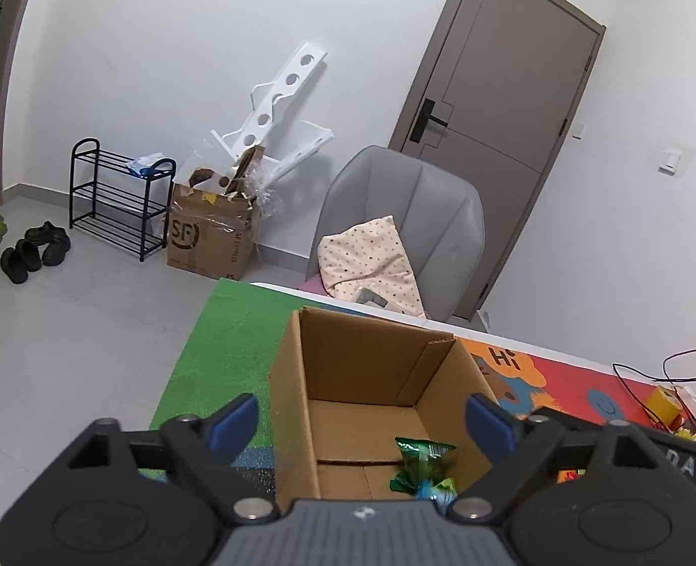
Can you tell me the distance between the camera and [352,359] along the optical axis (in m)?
0.332

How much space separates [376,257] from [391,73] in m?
1.144

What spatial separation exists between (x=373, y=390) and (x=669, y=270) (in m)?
1.226

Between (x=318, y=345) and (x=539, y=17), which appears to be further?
(x=539, y=17)

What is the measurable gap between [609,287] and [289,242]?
1601 millimetres

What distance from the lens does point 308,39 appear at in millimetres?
1553

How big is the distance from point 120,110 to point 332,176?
1.288 meters

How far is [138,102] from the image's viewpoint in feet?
5.383

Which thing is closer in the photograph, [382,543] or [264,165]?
[382,543]

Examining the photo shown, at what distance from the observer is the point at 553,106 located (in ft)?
5.484

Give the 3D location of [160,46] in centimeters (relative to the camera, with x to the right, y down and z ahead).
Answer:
(-99.4, -126.3, 150.6)

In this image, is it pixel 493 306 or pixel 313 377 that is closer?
pixel 313 377

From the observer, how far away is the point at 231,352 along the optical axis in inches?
14.94

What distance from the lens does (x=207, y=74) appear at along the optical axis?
63.21 inches

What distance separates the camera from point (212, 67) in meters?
1.592

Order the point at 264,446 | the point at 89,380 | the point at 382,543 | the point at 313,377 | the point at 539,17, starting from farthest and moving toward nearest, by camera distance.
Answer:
the point at 539,17, the point at 89,380, the point at 313,377, the point at 264,446, the point at 382,543

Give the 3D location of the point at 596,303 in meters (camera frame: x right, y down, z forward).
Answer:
(1.002, 0.069, 1.280)

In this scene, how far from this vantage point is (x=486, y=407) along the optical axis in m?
0.124

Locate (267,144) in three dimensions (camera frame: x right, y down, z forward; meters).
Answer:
(-0.396, -0.686, 1.738)

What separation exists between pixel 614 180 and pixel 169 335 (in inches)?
78.82

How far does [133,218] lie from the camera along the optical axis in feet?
6.270

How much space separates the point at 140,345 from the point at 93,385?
27.3 centimetres

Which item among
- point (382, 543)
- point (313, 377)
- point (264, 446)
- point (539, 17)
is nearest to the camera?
point (382, 543)
